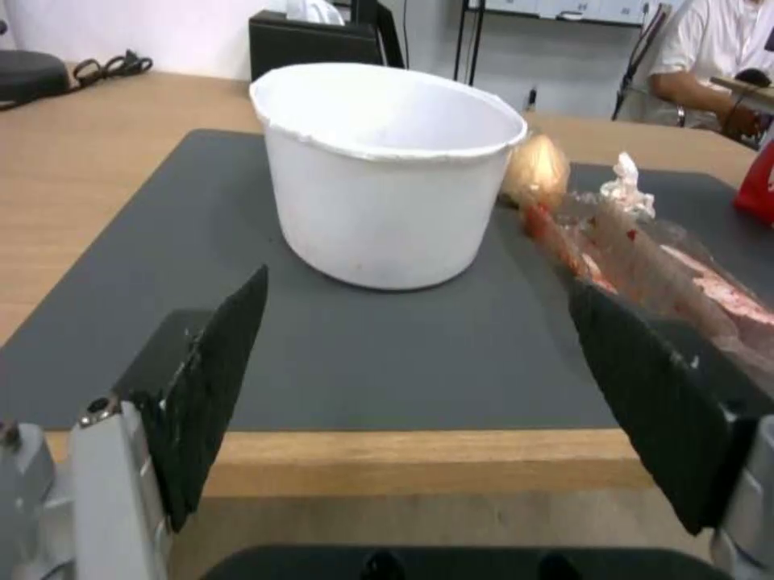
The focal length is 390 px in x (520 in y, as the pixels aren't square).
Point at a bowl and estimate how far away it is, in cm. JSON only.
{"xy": [387, 176], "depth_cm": 26.7}
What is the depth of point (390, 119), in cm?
43.8
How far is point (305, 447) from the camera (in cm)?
21.3
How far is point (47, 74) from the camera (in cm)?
56.2
